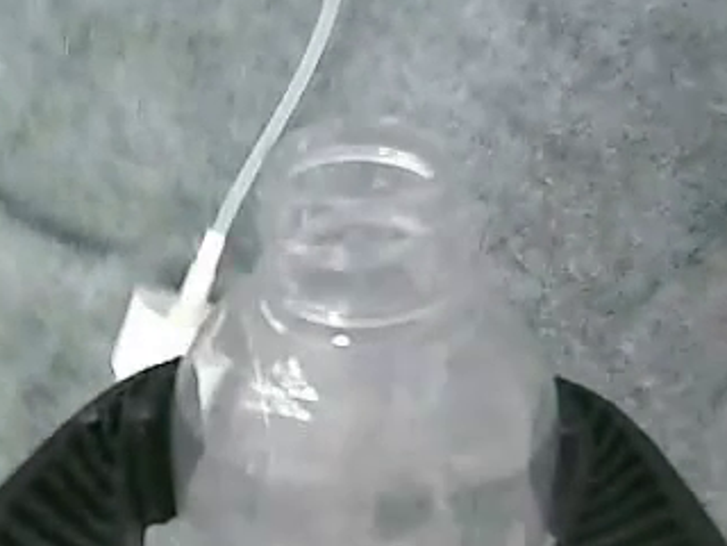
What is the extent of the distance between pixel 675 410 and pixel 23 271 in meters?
0.15

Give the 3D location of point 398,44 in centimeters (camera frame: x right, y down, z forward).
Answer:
(0.8, -5.1, 22.5)

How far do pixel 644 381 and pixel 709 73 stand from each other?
71mm

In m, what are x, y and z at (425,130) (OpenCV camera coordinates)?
(0.014, -0.032, 0.228)

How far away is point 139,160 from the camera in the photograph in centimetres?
22.5

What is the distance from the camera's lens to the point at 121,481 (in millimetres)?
110

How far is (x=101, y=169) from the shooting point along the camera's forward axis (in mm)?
225

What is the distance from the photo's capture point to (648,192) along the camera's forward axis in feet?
0.76

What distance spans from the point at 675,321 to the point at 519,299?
0.04 m

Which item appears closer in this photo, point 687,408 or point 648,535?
point 648,535

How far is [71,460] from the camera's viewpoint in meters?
0.11

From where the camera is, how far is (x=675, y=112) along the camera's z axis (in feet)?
0.75

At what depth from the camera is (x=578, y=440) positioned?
11.8cm

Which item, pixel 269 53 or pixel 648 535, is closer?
pixel 648 535

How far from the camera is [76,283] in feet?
0.75

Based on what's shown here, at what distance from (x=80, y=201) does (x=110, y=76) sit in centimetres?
2.8

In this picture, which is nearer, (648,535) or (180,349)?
(648,535)
